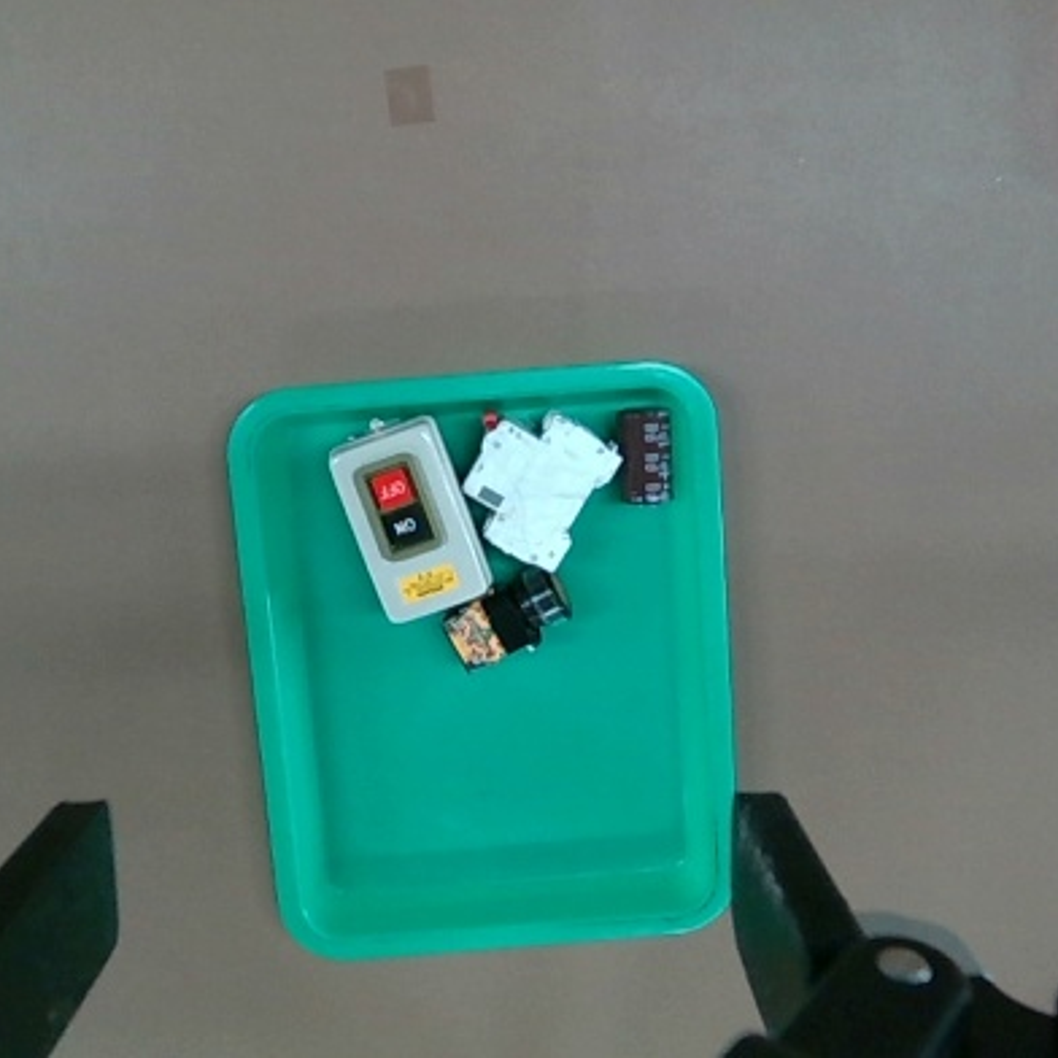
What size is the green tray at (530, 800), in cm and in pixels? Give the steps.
Actual span ≈ 32.9 cm
Opposite edges: (468, 377), (511, 945)
Span in the image = √((511 - 468)² + (945 - 377)²) = 570 px
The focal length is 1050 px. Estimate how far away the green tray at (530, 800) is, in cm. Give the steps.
Depth = focal length × actual span / span in the image = 1050 × 32.9 / 570 = 60.6 cm
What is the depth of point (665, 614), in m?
0.602
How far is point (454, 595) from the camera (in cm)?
55.2
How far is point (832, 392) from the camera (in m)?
0.589
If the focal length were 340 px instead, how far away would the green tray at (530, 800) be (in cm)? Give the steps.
Depth = focal length × actual span / span in the image = 340 × 32.9 / 570 = 19.6 cm
